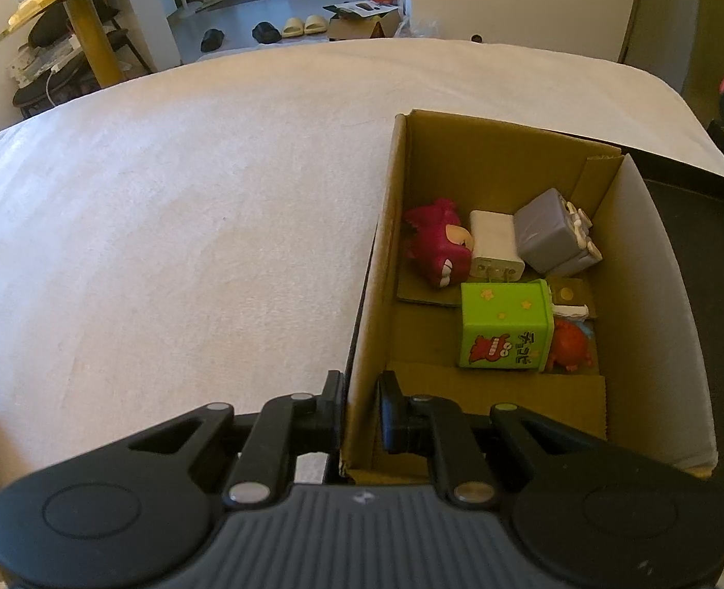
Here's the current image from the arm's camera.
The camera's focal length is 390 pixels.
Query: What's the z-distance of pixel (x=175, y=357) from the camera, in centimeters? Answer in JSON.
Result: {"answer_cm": 23.5}
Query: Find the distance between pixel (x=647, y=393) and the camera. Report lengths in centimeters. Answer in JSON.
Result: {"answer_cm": 14.5}
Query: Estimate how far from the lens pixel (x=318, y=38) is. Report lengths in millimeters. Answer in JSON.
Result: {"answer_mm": 1379}
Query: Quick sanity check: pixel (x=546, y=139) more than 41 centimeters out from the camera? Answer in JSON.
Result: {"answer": false}
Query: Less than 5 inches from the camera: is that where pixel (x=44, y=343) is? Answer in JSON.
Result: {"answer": false}
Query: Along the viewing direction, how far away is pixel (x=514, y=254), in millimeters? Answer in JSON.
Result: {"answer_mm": 222}
